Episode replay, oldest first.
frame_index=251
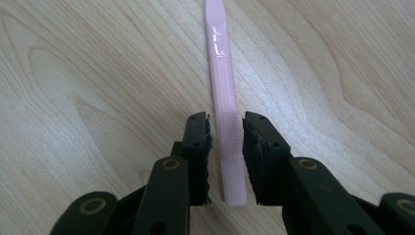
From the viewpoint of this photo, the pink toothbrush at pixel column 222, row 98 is 125 millimetres away.
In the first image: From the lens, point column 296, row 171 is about 67 millimetres away.
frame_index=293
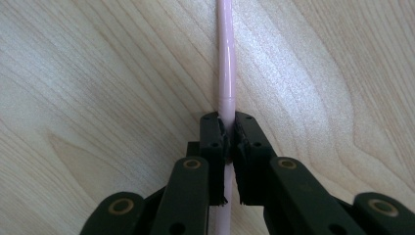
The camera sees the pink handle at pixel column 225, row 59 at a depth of 100 millimetres.
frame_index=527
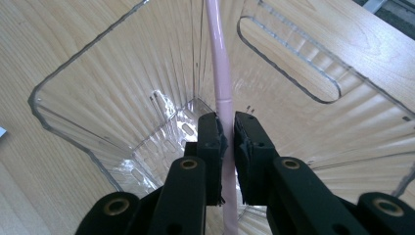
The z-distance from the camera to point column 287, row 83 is 204 millimetres.
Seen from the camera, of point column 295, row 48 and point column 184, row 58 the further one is point column 295, row 48.
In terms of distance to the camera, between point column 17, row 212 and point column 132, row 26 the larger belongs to point column 17, row 212.
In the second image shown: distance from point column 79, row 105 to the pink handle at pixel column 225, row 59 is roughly 76 millimetres
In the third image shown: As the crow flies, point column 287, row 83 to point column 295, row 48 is 44 millimetres.
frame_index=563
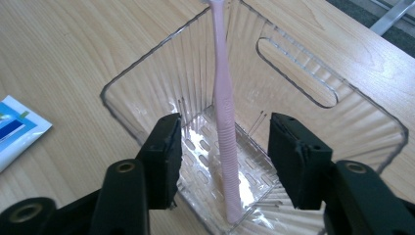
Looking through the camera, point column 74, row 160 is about 193 millimetres away.
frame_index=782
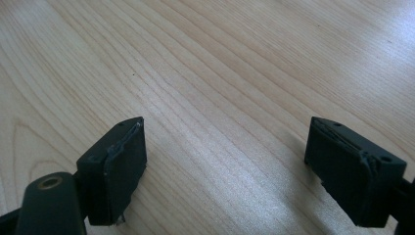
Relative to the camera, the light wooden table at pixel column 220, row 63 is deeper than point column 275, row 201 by 39 millimetres.
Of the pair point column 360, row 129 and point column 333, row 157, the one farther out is point column 360, row 129.
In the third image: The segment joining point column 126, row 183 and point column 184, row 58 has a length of 106 millimetres.
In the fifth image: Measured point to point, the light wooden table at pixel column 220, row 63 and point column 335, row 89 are 69 millimetres apart.
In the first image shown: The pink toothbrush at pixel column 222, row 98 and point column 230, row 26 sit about 44 millimetres from each other.
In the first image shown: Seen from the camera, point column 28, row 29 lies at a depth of 129 millimetres.
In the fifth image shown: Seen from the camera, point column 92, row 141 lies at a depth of 109 millimetres.
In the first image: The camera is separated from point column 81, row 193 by 129 millimetres.
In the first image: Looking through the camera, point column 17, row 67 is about 129 millimetres away.
